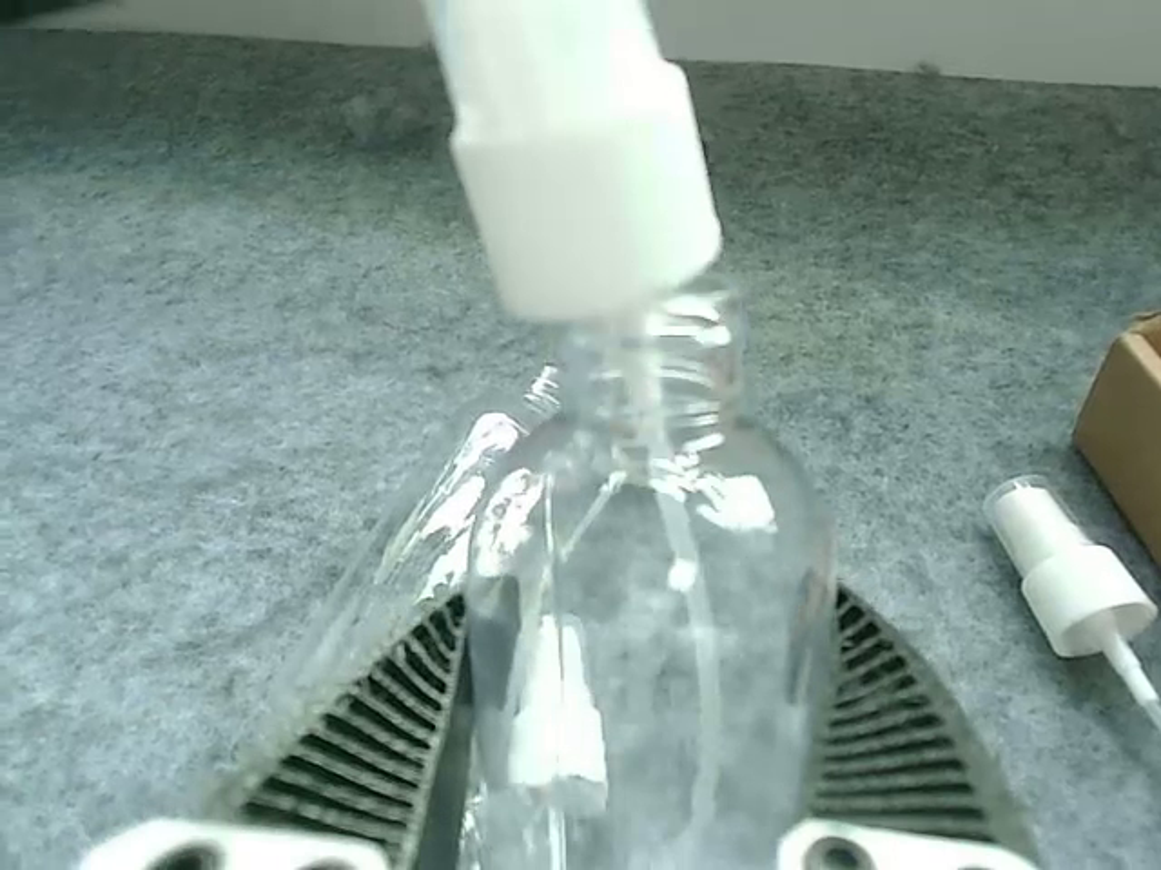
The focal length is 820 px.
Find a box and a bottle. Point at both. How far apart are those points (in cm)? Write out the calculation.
Box: pixel (1118, 426), depth ≈ 21.0 cm
Bottle: pixel (650, 593), depth ≈ 9.1 cm
Gap in the image plane ≈ 12.8 cm
Depth gap = 21.0 − 9.1 = 11.9 cm
Straight-line distance = √(gap in the image plane² + depth gap²) = √(12.8² + 11.9²) = 17.5 cm
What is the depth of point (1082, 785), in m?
0.176
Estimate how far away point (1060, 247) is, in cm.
29.0
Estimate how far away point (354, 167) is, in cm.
36.6
